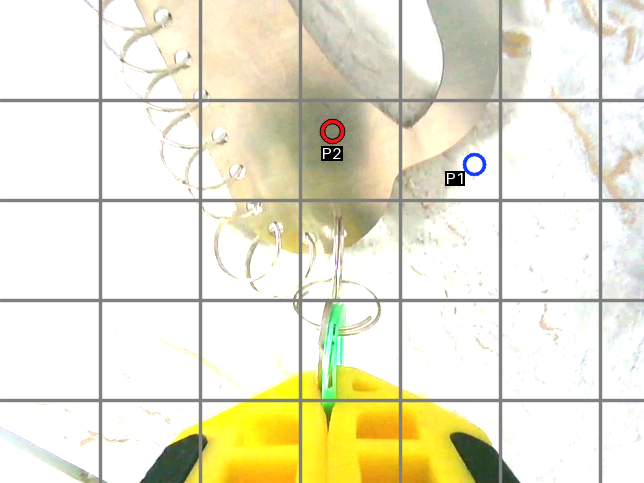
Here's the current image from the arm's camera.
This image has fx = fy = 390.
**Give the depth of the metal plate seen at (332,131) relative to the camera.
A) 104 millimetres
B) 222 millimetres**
A

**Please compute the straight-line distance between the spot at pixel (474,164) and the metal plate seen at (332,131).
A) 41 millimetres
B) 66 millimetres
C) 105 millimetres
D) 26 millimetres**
A

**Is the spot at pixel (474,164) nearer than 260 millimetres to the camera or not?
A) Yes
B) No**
A

